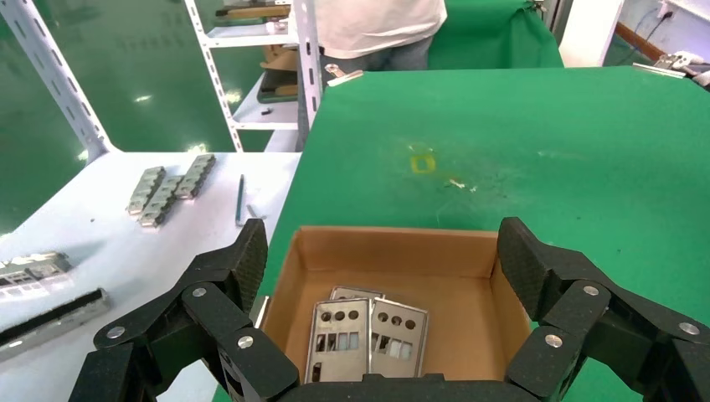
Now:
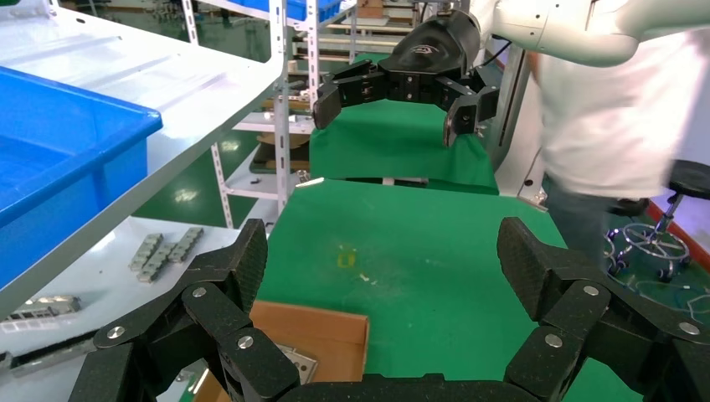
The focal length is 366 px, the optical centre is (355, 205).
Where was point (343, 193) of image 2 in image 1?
[394, 85]
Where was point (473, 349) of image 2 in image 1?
[666, 269]
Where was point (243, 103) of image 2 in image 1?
out of view
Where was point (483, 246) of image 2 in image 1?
[613, 128]
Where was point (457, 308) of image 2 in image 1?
[612, 212]
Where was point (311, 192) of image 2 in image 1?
[351, 88]
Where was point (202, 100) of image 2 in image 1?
out of view
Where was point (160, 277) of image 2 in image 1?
[168, 220]
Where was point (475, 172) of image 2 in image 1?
[537, 63]
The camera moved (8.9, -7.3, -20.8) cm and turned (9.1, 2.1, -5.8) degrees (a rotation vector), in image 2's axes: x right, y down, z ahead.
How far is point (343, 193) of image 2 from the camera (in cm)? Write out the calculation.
Match in image 1: (394, 85)
Lens distortion: small
Corrected for the turn = (394, 85) rotated by (-9.1, -2.1, 5.8) degrees = (388, 151)
Shift in x = 388 - 343 = 45 px
Pixels from centre = 388 - 355 = 33 px
Depth = (focal length · move right - pixels from centre · move ahead) / shift = (366 · 8.9 - 33 · (-20.8)) / 45 = (3257.4 - (-686.4)) / 45 = 3943.8 / 45 = 87.6 cm
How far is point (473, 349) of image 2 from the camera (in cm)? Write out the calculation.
Match in image 1: (666, 269)
Lens distortion: small
Corrected for the turn = (666, 269) rotated by (-9.1, -2.1, 5.8) degrees = (647, 360)
Shift in x = 647 - 473 = 174 px
Pixels from centre = 647 - 355 = 292 px
Depth = (focal length · move right - pixels from centre · move ahead) / shift = (366 · 8.9 - 292 · (-20.8)) / 174 = (3257.4 - (-6073.6)) / 174 = 9331 / 174 = 53.6 cm
